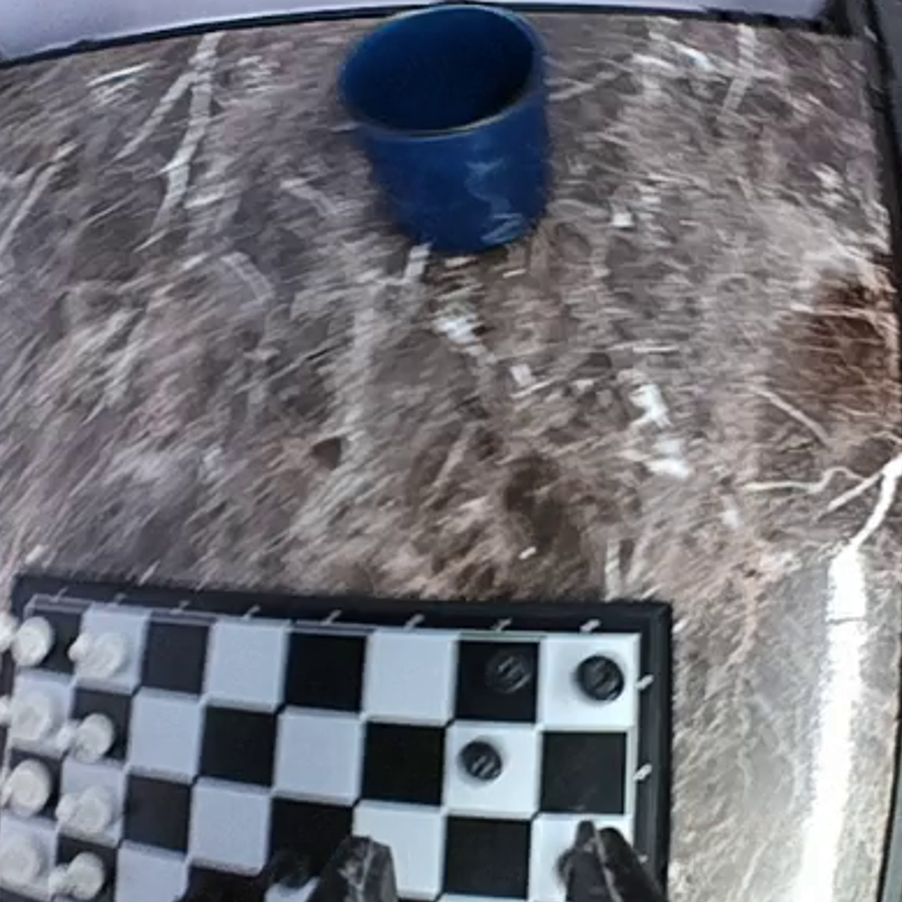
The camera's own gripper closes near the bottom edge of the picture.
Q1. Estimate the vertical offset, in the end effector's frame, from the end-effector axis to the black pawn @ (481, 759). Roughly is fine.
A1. Go 12 cm down.

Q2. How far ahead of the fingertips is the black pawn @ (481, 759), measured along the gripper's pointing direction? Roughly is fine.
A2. Looks like 13 cm.

